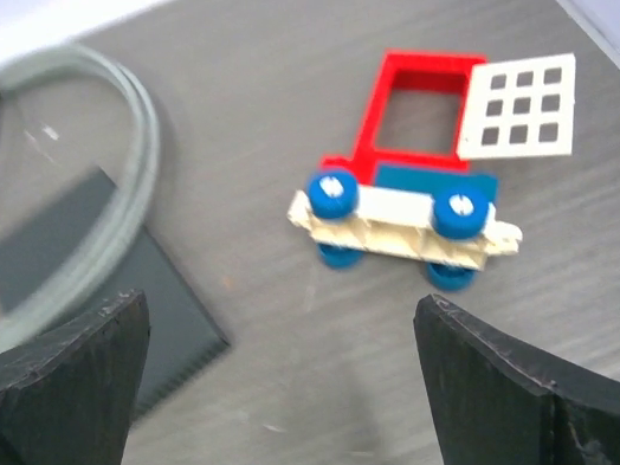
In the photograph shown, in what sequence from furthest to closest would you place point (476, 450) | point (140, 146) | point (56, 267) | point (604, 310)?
1. point (140, 146)
2. point (56, 267)
3. point (604, 310)
4. point (476, 450)

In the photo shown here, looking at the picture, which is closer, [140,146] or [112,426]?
[112,426]

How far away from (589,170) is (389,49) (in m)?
0.163

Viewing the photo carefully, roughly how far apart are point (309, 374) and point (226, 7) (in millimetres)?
320

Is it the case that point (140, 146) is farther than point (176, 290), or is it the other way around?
point (140, 146)

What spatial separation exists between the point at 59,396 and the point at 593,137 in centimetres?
32.8

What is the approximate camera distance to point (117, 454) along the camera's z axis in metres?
0.121

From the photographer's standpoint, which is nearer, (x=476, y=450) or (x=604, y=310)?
(x=476, y=450)

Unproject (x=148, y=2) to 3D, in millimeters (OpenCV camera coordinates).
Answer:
(-147, -208, 461)

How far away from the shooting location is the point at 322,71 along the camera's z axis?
382 mm

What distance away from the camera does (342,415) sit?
0.873ft

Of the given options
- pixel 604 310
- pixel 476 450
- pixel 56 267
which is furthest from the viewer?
pixel 56 267

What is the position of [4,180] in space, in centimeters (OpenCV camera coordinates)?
(-23.8, -4.0, 38.7)

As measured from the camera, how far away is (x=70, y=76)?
1.415ft

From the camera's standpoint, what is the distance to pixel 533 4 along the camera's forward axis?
37.9cm

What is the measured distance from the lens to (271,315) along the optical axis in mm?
299

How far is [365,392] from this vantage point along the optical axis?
10.63 inches

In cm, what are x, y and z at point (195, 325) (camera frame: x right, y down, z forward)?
(-6.3, 5.1, 27.7)

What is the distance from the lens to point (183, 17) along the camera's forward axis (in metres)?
0.441

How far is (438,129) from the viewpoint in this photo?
33.4cm

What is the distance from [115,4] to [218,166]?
0.221 m

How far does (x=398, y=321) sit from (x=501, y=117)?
0.124 metres

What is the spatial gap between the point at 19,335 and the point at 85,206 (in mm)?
89
